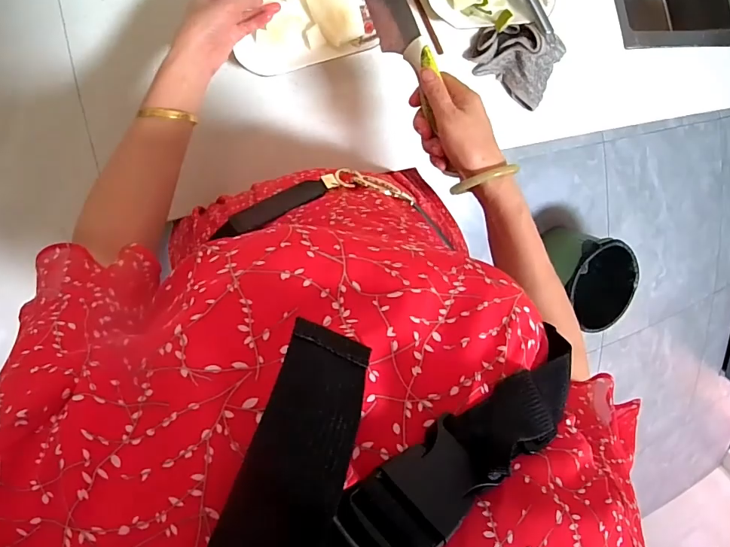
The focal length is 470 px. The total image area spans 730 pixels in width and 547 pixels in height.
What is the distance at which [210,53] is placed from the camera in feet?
1.201

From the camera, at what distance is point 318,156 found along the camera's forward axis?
546 mm

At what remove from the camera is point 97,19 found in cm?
43.6

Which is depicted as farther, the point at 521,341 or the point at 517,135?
the point at 517,135

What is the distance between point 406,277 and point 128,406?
136 mm

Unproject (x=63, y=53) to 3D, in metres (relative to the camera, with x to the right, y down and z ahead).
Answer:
(-0.364, -0.277, 0.440)

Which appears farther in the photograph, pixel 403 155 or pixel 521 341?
pixel 403 155

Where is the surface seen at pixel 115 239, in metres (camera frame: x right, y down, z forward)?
(-0.190, -0.024, 0.318)

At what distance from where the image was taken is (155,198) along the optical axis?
34.2 cm

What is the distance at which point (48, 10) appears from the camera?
0.417m

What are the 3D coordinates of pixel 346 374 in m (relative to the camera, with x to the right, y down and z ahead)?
(-0.006, 0.036, 0.165)

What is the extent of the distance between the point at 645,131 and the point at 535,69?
1.241 meters

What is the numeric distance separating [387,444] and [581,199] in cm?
153.1

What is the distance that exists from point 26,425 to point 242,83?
1.528 ft

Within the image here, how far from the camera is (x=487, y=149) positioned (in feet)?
1.218

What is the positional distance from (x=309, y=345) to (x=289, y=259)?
5.9 cm

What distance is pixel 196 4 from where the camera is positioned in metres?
0.354

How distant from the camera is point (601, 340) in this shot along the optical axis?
1743mm

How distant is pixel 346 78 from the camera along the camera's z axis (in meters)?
0.523

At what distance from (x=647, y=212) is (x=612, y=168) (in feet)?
1.048
